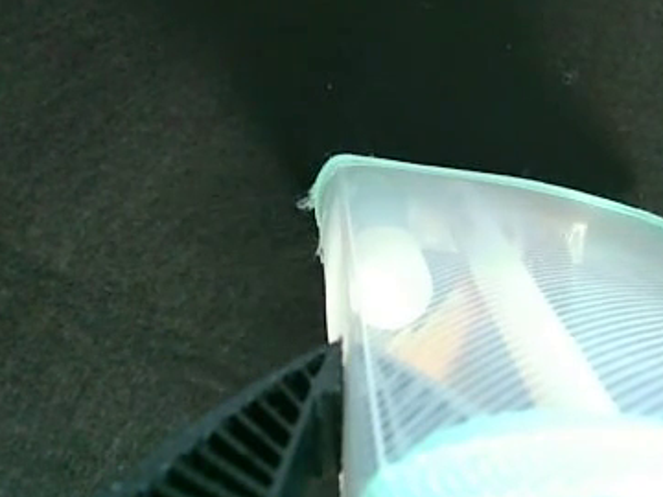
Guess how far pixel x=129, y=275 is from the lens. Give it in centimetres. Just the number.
23.2
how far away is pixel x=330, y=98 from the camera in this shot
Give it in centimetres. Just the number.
22.6
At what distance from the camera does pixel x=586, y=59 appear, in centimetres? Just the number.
22.8
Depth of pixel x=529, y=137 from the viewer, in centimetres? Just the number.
23.1
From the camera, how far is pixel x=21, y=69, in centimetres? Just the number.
22.0
